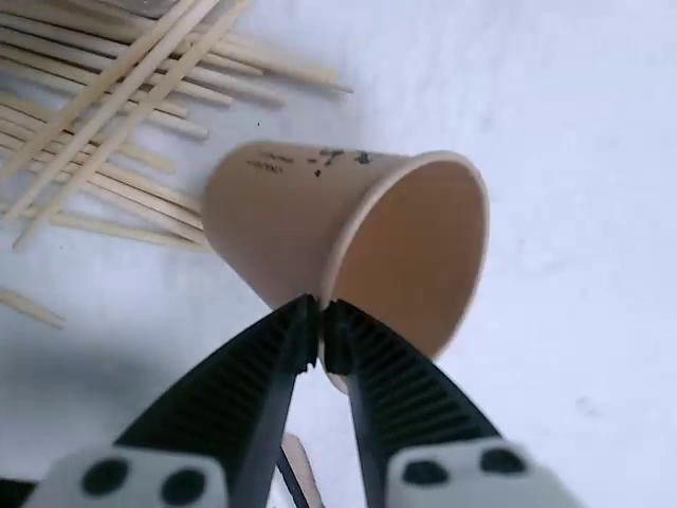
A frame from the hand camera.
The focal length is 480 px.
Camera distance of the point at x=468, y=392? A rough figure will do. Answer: 26 cm
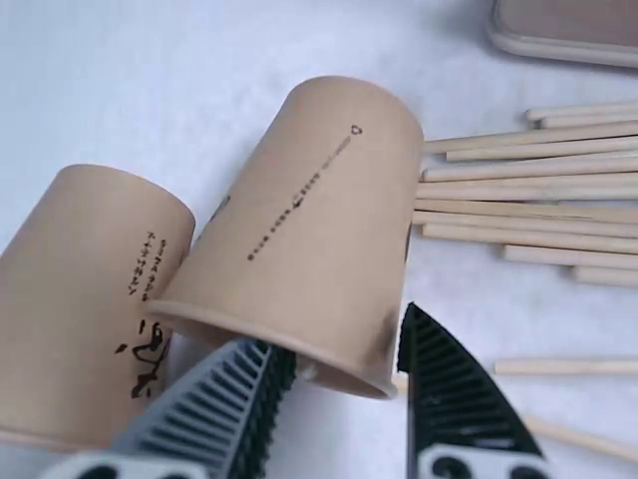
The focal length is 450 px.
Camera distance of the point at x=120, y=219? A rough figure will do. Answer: 13 cm
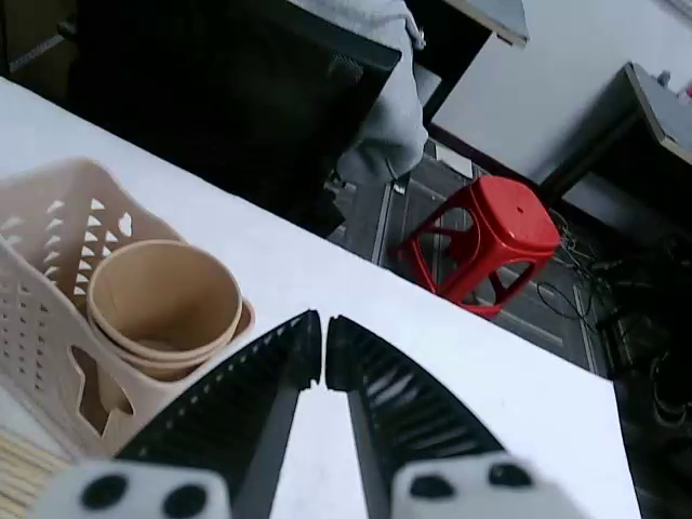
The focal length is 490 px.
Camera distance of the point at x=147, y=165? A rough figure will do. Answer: 52 cm
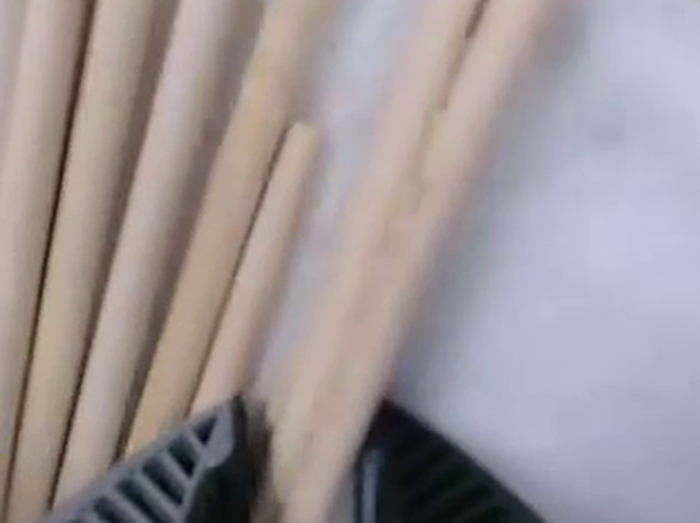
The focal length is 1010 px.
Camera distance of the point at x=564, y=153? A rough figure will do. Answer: 11 cm
